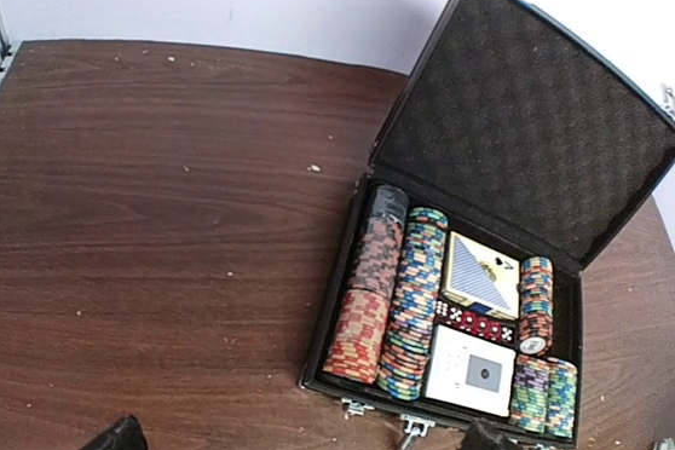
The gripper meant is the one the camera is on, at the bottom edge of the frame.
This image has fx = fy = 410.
* **required lateral move for the case:** right
* **TCP approach offset of the case:** 28.4 centimetres
